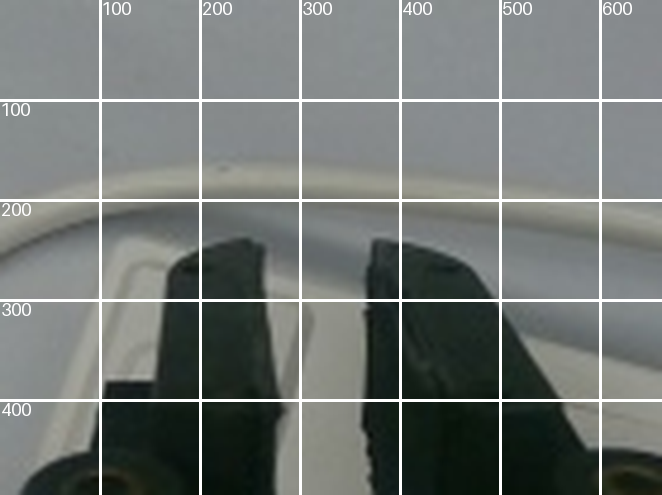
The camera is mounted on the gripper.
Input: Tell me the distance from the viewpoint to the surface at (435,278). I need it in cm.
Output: 9.5 cm
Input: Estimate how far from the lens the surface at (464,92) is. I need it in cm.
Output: 20.7 cm
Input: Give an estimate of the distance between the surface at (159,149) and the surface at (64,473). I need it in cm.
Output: 13.0 cm
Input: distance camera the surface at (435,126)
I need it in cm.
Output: 20.3 cm
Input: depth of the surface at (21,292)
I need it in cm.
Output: 18.0 cm
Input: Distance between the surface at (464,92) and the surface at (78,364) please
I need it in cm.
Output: 9.7 cm
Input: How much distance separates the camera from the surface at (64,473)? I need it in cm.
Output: 7.1 cm
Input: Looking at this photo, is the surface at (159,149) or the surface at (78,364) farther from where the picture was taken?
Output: the surface at (159,149)
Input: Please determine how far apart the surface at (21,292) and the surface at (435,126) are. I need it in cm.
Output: 8.4 cm
